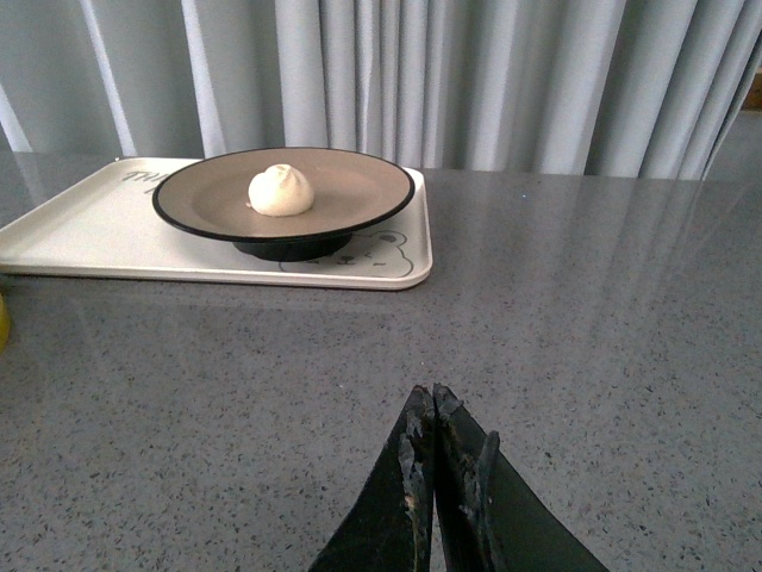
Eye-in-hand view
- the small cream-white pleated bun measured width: 59 millimeters
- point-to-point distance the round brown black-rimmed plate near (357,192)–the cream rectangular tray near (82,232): 270 millimeters
